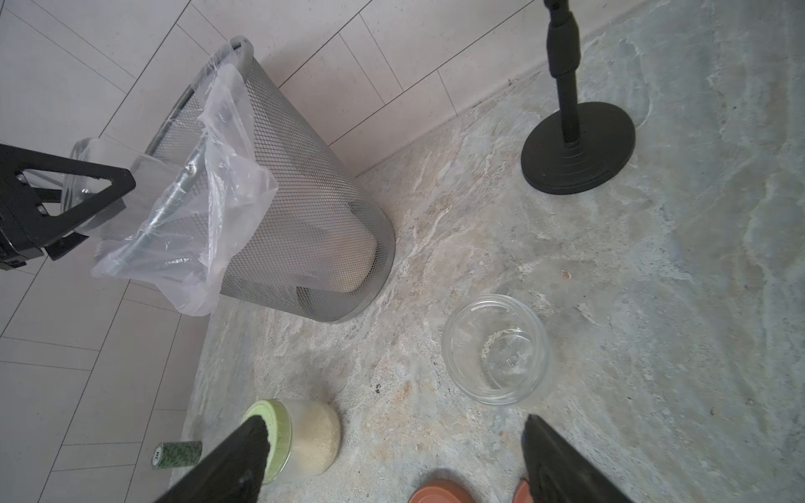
Does the jar @ (303,423) lie left or right of the jaws? Reply in plain English.
Relative to my fingers, the jar @ (303,423) is on my left.
Is the pale green lid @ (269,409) still farther away than 3 inches along the line the tool tip is pointing? Write 1 for yes and 0 for no.
1
left or right of the jaws: the grey bin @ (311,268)
Reply in plain English.
From the hand's current position, the grey bin is to the left.
lateral delta fingertips to the pale green lid
Reply in plain English.
The lateral offset of the pale green lid from the gripper fingertips is 5.5 inches to the left.
how much further does the gripper need to advance to be level with the grey bin
Reply in plain English.
The grey bin lies ahead of the gripper tips, along the gripper axis, by 10.3 inches.
